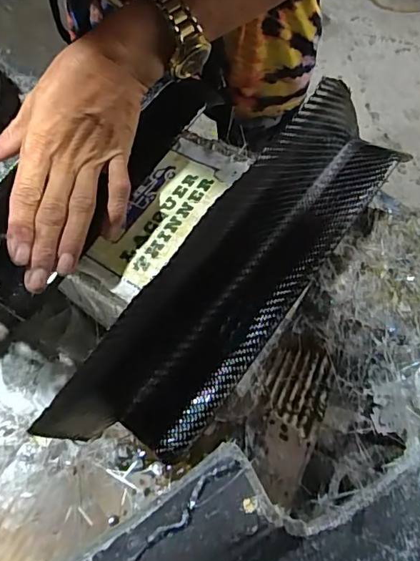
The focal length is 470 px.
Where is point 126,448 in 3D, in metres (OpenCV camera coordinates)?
(-0.068, 0.132, 0.411)

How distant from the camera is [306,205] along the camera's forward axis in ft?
1.05

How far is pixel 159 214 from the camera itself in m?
0.36

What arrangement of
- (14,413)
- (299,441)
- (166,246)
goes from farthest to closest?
(14,413) → (299,441) → (166,246)

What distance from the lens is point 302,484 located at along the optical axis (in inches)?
15.05

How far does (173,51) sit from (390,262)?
276mm

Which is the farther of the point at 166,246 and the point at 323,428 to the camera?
the point at 323,428

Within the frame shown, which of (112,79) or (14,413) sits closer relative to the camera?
(112,79)

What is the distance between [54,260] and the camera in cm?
31.0

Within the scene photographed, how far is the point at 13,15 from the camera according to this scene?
1893mm

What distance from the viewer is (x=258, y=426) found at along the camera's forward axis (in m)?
0.40

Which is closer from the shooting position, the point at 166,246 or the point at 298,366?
the point at 166,246

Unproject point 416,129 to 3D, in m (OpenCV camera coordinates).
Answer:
(0.653, -0.479, 1.397)

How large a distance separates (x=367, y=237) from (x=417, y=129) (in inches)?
46.27

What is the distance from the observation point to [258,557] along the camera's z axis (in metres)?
0.30

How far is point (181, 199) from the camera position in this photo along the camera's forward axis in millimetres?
364

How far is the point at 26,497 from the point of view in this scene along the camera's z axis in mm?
400

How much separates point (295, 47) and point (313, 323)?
359 mm

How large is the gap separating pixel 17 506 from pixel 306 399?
240 millimetres

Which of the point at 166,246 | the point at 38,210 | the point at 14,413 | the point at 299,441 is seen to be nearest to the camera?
the point at 38,210

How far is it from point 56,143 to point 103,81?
5.4cm

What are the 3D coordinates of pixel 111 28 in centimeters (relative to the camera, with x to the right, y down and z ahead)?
(-6.9, -17.5, 30.4)

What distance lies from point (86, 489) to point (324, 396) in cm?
20.2
